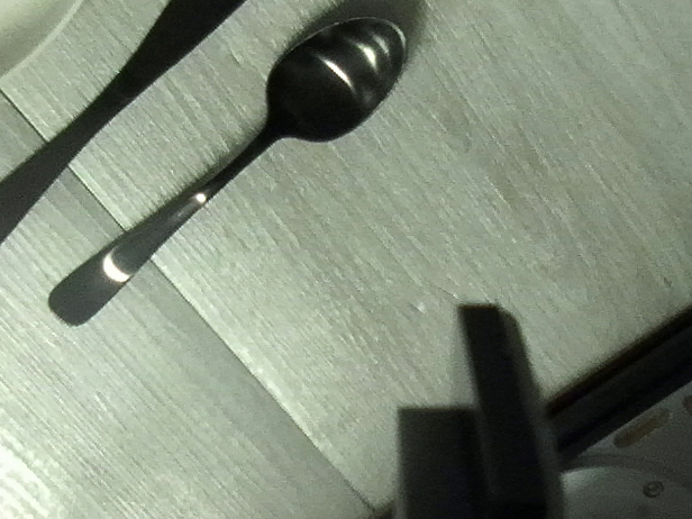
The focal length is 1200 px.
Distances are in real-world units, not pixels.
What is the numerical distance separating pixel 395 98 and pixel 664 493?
0.22 m

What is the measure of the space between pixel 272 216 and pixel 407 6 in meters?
0.10

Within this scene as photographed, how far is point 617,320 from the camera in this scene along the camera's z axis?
1.776 feet

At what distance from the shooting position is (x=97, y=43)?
19.68 inches

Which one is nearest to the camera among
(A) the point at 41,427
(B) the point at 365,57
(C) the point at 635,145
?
(B) the point at 365,57

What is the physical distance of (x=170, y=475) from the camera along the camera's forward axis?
0.57 meters

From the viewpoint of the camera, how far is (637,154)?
51.5cm

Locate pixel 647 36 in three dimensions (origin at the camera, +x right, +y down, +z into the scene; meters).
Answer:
(0.123, -0.090, 0.499)

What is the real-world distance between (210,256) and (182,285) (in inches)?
0.74

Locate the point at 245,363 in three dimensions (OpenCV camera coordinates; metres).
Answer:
(-0.045, 0.047, 0.548)

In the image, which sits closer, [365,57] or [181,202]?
[365,57]

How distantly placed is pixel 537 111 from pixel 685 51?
64 mm

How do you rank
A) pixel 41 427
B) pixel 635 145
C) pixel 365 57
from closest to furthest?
1. pixel 365 57
2. pixel 635 145
3. pixel 41 427

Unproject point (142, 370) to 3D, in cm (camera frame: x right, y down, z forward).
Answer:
(-9.2, 5.0, 54.8)

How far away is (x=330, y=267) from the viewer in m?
0.53

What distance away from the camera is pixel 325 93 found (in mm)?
492

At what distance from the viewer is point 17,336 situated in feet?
1.78

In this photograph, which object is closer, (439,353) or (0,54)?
(0,54)

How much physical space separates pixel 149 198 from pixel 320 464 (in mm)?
148

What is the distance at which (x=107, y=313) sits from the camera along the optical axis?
540mm

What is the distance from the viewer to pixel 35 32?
0.48 m

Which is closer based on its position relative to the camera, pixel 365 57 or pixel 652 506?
pixel 365 57

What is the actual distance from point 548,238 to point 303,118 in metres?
0.12
